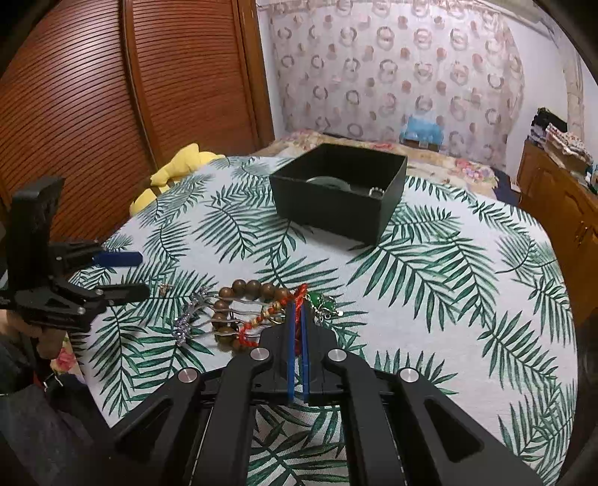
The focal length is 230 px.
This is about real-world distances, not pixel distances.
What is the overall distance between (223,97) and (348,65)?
4.112 feet

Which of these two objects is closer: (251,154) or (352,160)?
(352,160)

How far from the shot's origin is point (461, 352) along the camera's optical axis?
0.131 meters

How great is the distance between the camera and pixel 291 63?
65.89 inches

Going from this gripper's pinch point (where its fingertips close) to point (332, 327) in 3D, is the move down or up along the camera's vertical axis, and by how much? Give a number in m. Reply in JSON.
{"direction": "down", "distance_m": 0.021}

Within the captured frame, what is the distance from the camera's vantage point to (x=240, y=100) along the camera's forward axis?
1123 mm

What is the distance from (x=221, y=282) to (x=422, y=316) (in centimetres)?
18.6

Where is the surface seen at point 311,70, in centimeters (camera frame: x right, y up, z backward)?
(12.6, 169.8, -166.1)

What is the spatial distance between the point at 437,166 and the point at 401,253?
1.122 meters

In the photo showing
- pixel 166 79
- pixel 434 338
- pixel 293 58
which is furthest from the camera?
pixel 293 58

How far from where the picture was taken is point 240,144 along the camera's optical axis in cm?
125.3

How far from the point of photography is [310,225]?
0.262 metres

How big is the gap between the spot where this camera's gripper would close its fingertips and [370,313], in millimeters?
73

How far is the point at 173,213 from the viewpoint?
1.106 ft

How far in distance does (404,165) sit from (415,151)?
1.171 m

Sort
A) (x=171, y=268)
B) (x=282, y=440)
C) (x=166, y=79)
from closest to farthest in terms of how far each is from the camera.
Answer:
(x=282, y=440) < (x=171, y=268) < (x=166, y=79)

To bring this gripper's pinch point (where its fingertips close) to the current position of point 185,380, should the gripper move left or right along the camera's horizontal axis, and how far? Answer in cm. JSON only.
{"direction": "left", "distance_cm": 3.9}

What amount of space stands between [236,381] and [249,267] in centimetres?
16.8

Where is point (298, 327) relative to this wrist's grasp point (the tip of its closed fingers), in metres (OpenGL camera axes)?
(-0.001, 0.001, 0.025)

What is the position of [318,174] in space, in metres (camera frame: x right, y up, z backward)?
(0.031, 0.115, -0.328)

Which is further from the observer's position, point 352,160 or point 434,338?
point 352,160

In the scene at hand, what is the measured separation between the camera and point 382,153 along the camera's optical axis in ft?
0.895

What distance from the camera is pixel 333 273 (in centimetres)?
20.9

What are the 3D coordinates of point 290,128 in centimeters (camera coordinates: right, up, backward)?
(-8.0, 132.3, -221.0)

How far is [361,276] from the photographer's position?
20.2cm

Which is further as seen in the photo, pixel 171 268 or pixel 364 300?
pixel 171 268

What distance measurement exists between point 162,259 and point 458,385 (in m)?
0.330
